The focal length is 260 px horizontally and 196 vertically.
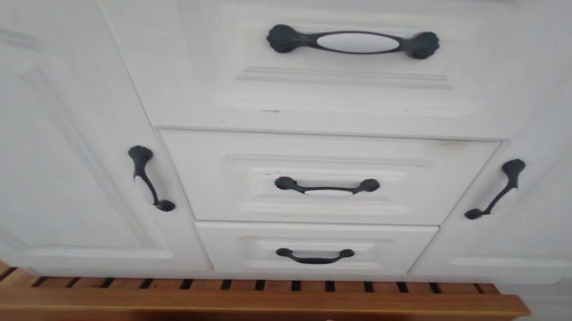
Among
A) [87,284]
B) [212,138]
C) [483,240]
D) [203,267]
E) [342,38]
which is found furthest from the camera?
[87,284]

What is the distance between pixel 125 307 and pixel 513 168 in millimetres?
851

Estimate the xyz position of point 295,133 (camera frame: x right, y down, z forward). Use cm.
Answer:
(1.2, -3.8, 28.4)

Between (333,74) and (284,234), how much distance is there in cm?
32.7

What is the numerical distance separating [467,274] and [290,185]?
0.532m

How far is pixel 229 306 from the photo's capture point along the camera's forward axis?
544 mm

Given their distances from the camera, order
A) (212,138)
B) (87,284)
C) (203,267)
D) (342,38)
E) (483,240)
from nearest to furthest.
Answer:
(342,38) → (212,138) → (483,240) → (203,267) → (87,284)

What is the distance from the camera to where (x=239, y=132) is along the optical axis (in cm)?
28.9

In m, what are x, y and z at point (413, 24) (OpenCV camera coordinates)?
(0.099, -0.139, 0.208)

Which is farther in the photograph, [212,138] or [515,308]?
[515,308]

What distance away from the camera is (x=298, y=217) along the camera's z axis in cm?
38.7

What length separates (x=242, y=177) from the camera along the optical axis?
34.3cm

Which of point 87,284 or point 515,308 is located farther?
point 87,284

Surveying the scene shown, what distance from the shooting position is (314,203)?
14.53 inches

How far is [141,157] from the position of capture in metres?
0.324

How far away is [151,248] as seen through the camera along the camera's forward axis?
476mm

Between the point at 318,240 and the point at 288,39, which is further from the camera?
the point at 318,240

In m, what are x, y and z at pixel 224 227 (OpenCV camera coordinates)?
(-0.101, 0.148, 0.418)

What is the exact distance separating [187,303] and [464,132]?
2.314ft

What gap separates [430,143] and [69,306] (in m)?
0.906

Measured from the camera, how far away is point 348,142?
28.9 cm

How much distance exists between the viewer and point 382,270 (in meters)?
0.485

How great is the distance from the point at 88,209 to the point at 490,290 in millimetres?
857
